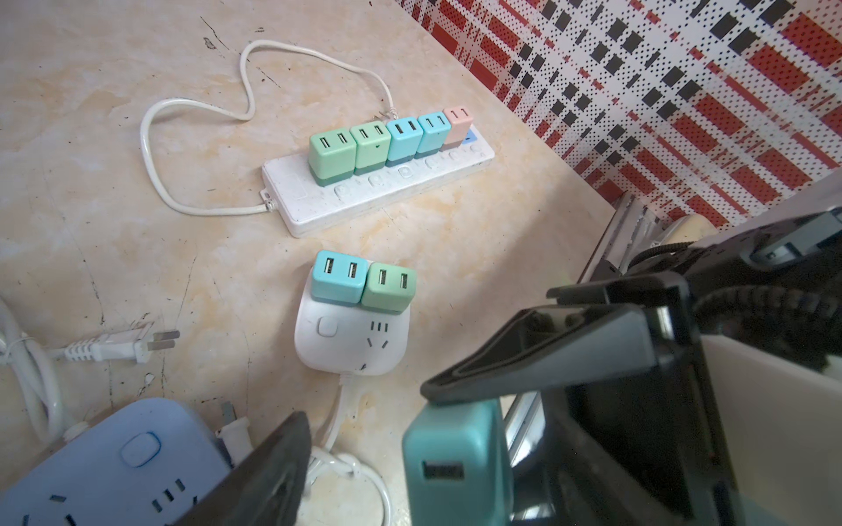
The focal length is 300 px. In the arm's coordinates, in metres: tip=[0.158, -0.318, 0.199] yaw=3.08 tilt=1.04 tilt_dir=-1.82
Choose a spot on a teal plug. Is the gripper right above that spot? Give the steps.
Teal plug: pixel (455, 465)
Where the gripper would land: (425, 431)
Offset right in the picture ≈ 0.008 m
Offset up in the picture ≈ -0.009 m
Picture right, in the arm's axes = (cos(yaw), sin(yaw)) = (cos(3.08), sin(3.08)) = (-0.998, 0.062)
Picture up, in the arm's axes = (-sin(yaw), cos(yaw)) = (-0.062, -0.998)
Move = offset right · picture right + offset up · picture up = 0.008 · (-0.998, 0.062) + (-0.009) · (-0.062, -0.998) = (-0.007, 0.009) m
New position = tip + move = (0.158, -0.318) + (-0.007, 0.009) = (0.151, -0.309) m
Length of the move = √((-0.007)² + 0.009²) = 0.011 m
Lined up (within 0.02 m)? 0.011 < 0.02, so yes
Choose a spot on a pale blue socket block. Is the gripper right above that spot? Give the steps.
Pale blue socket block: pixel (114, 465)
Where the gripper would land: (425, 431)
Offset right in the picture ≈ -0.146 m
Offset up in the picture ≈ -0.009 m
Picture right, in the arm's axes = (cos(yaw), sin(yaw)) = (cos(3.08), sin(3.08)) = (-0.998, 0.062)
Picture up, in the arm's axes = (-sin(yaw), cos(yaw)) = (-0.062, -0.998)
Move = offset right · picture right + offset up · picture up = -0.146 · (-0.998, 0.062) + (-0.009) · (-0.062, -0.998) = (0.146, 0.000) m
New position = tip + move = (0.158, -0.318) + (0.146, 0.000) = (0.304, -0.318) m
Length of the move = √(0.146² + 0.000²) = 0.146 m
Lined up (within 0.02 m)? 0.146 ≥ 0.02, so no
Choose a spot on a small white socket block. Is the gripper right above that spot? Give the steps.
Small white socket block: pixel (351, 339)
Where the gripper would land: (425, 431)
Offset right in the picture ≈ -0.016 m
Offset up in the picture ≈ 0.074 m
Picture right, in the arm's axes = (cos(yaw), sin(yaw)) = (cos(3.08), sin(3.08)) = (-0.998, 0.062)
Picture up, in the arm's axes = (-sin(yaw), cos(yaw)) = (-0.062, -0.998)
Move = offset right · picture right + offset up · picture up = -0.016 · (-0.998, 0.062) + 0.074 · (-0.062, -0.998) = (0.011, -0.075) m
New position = tip + move = (0.158, -0.318) + (0.011, -0.075) = (0.169, -0.393) m
Length of the move = √(0.011² + (-0.075)²) = 0.076 m
Lined up (within 0.02 m)? 0.076 ≥ 0.02, so no
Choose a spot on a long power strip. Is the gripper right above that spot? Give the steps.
Long power strip: pixel (378, 200)
Where the gripper would land: (425, 431)
Offset right in the picture ≈ -0.002 m
Offset up in the picture ≈ 0.227 m
Picture right, in the arm's axes = (cos(yaw), sin(yaw)) = (cos(3.08), sin(3.08)) = (-0.998, 0.062)
Picture up, in the arm's axes = (-sin(yaw), cos(yaw)) = (-0.062, -0.998)
Move = offset right · picture right + offset up · picture up = -0.002 · (-0.998, 0.062) + 0.227 · (-0.062, -0.998) = (-0.012, -0.227) m
New position = tip + move = (0.158, -0.318) + (-0.012, -0.227) = (0.146, -0.545) m
Length of the move = √((-0.012)² + (-0.227)²) = 0.227 m
Lined up (within 0.02 m)? 0.227 ≥ 0.02, so no
